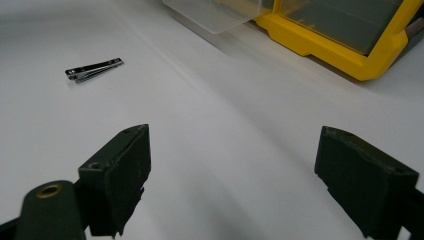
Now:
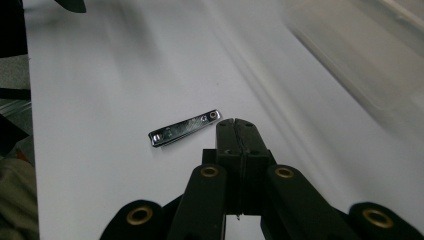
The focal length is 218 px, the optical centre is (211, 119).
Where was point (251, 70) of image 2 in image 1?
[146, 39]
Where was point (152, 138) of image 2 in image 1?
[68, 73]
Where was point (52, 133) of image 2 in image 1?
out of view
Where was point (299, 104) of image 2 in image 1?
[175, 51]
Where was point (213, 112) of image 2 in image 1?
[117, 59]
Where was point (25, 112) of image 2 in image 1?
out of view
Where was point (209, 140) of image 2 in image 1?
[114, 75]
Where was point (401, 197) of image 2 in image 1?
[229, 82]
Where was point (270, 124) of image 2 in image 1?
[156, 62]
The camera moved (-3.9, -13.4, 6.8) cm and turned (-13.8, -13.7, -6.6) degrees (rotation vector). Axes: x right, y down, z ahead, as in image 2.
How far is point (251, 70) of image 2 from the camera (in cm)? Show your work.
Match in image 1: (146, 39)
Lens distortion: small
Without the rotation = (146, 39) rotated by (13.8, 13.7, 6.6) degrees = (209, -28)
Parallax in y = -28 − 70 = -98 px
Pixels from centre = -28 − 119 = -147 px
Depth = (focal length × move down − pixels from centre × move ahead) ÷ parallax = (218 × (-13.4) − (-147) × 6.8) ÷ (-98) = (-2921.2 − (-999.6)) ÷ (-98) = -1921.6 ÷ (-98) = 19.6 cm
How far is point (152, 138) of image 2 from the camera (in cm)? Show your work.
Match in image 1: (68, 73)
Lens distortion: small
Without the rotation = (68, 73) rotated by (13.8, 13.7, 6.6) degrees = (134, 10)
Parallax in y = 10 − 138 = -128 px
Pixels from centre = 10 − 119 = -109 px
Depth = (focal length × move down − pixels from centre × move ahead) ÷ parallax = (218 × (-13.4) − (-109) × 6.8) ÷ (-128) = (-2921.2 − (-741.2)) ÷ (-128) = -2180 ÷ (-128) = 17.0 cm
